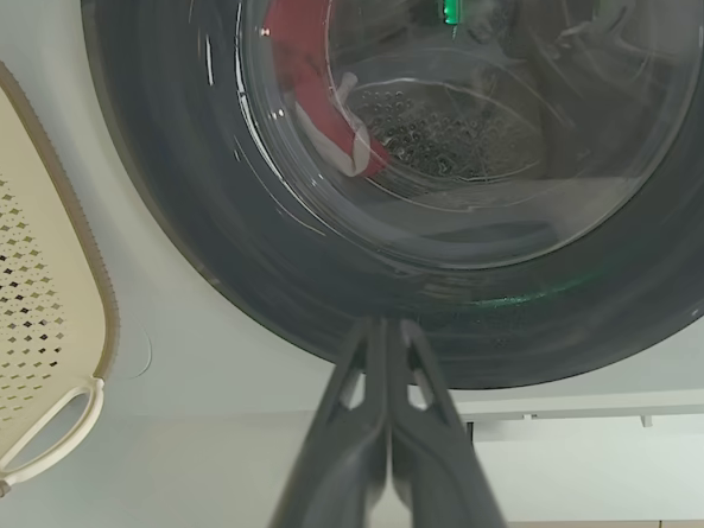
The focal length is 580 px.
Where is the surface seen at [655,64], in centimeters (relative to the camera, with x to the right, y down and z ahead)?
(17.2, -11.3, 31.8)

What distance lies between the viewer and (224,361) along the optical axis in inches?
19.07

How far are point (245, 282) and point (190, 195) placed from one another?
0.218 feet

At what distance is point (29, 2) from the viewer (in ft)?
1.10

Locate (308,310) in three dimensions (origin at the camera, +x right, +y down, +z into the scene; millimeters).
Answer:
(-29, 31, 389)

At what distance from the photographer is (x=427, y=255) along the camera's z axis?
389 mm

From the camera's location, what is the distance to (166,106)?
33.4 cm

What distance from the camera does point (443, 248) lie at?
0.39 metres

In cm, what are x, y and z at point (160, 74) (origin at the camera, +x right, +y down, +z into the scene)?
(-10.8, -10.7, 32.7)

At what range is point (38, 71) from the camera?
35.9cm

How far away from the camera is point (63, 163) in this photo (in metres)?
0.40

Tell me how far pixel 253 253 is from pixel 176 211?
5.3 centimetres

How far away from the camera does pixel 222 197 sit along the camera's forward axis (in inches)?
14.18

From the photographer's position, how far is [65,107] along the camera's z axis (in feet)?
1.21
